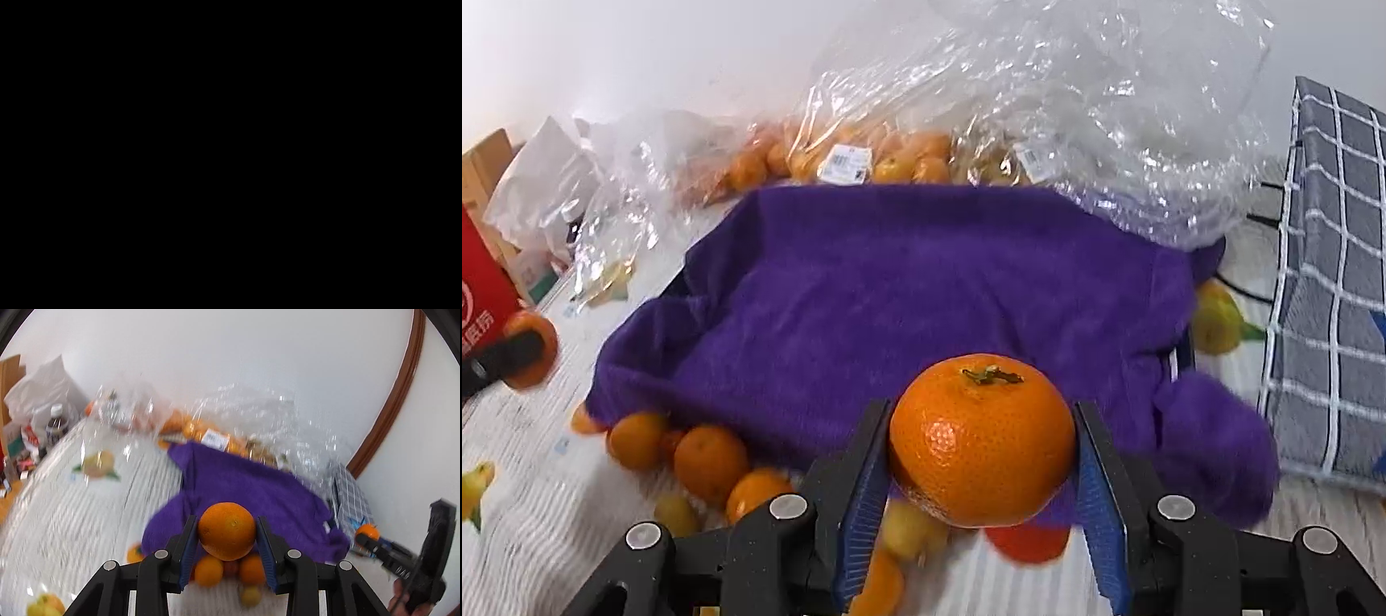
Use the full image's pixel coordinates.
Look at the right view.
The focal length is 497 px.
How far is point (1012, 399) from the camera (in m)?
0.099
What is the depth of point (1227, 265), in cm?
31.2
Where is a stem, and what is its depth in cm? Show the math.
Pixel: (990, 376)
Edge pixels: (964, 375), (1017, 373)
Apparent span = √((1017 − 964)² + (375 − 373)²) = 53 px
Actual span ≈ 1.2 cm
Depth = focal length × actual span / apparent span = 497 × 1.2 / 53 = 11.3 cm
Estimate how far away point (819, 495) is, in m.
0.078
